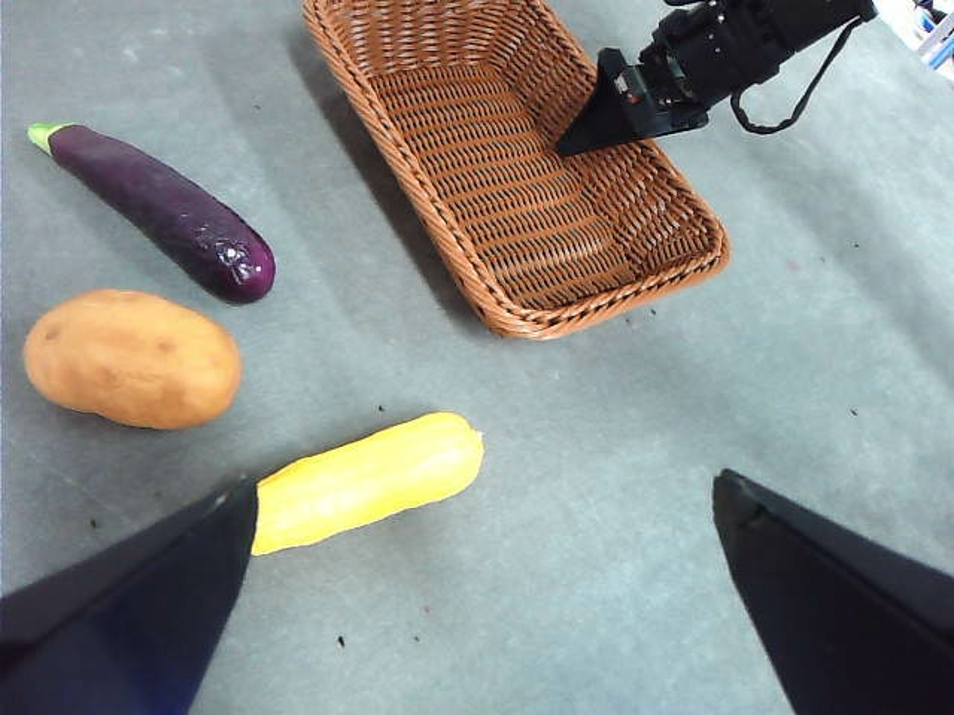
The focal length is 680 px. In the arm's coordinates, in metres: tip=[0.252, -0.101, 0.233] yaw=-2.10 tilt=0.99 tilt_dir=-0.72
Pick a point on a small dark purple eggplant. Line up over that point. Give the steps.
Small dark purple eggplant: at (190, 224)
Going straight down, the gripper lands at: (355, 686)
Offset right in the picture ≈ -0.117 m
Offset up in the picture ≈ 0.216 m
Picture right, in the arm's axes = (cos(yaw), sin(yaw)) = (cos(-2.10), sin(-2.10)) = (-0.505, -0.863)
Picture up, in the arm's axes = (-sin(yaw), cos(yaw)) = (0.863, -0.505)
Move = offset right × picture right + offset up × picture up = -0.117 × (-0.505, -0.863) + 0.216 × (0.863, -0.505) = (0.245, -0.008) m
Goal = tip + move = (0.252, -0.101) + (0.245, -0.008) = (0.497, -0.109) m
Distance to move = √(0.245² + (-0.008)²) = 0.245 m
Already lined up (within 0.02 m)? 0.245 ≥ 0.02, so no
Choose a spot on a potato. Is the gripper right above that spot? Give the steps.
Potato: at (134, 358)
Going straight down, the gripper lands at: (355, 686)
Offset right in the picture ≈ -0.117 m
Offset up in the picture ≈ 0.119 m
Picture right, in the arm's axes = (cos(yaw), sin(yaw)) = (cos(-2.10), sin(-2.10)) = (-0.505, -0.863)
Picture up, in the arm's axes = (-sin(yaw), cos(yaw)) = (0.863, -0.505)
Move = offset right × picture right + offset up × picture up = -0.117 × (-0.505, -0.863) + 0.119 × (0.863, -0.505) = (0.162, 0.041) m
Goal = tip + move = (0.252, -0.101) + (0.162, 0.041) = (0.414, -0.060) m
Distance to move = √(0.162² + 0.041²) = 0.167 m
Lined up (within 0.02 m)? 0.167 ≥ 0.02, so no
